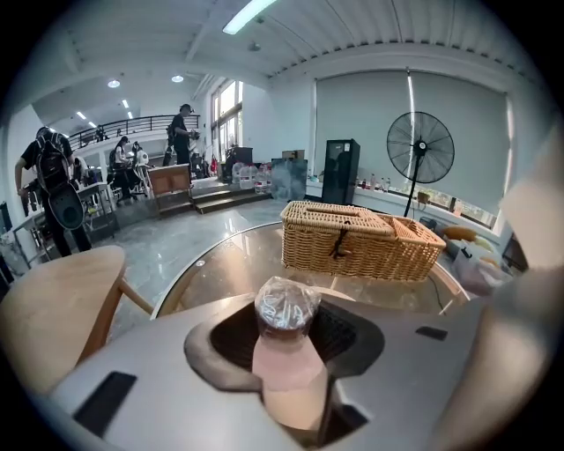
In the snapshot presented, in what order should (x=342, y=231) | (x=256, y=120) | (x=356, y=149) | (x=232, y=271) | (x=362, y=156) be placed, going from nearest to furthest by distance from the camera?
(x=342, y=231), (x=232, y=271), (x=356, y=149), (x=362, y=156), (x=256, y=120)

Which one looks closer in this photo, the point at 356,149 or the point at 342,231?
the point at 342,231

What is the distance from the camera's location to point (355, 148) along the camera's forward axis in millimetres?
1597

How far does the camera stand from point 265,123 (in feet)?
10.050

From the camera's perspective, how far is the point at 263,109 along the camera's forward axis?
9.678ft

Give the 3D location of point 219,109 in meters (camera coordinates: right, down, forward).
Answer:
(-3.005, -5.591, 4.756)

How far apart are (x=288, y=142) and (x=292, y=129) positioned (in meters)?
0.317

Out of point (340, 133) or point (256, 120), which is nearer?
point (340, 133)

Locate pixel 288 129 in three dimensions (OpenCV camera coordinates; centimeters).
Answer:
(13.3, -226.5, 270.2)

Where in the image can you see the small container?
[286, 308]

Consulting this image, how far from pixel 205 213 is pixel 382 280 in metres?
2.271

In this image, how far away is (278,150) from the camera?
10.015 ft

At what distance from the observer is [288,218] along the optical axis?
7.71 inches

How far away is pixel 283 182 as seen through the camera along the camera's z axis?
2.567 metres

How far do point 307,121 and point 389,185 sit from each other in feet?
6.707

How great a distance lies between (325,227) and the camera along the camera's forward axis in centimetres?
18.5

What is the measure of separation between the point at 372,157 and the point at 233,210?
8.321 ft

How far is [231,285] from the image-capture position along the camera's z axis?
0.223 meters
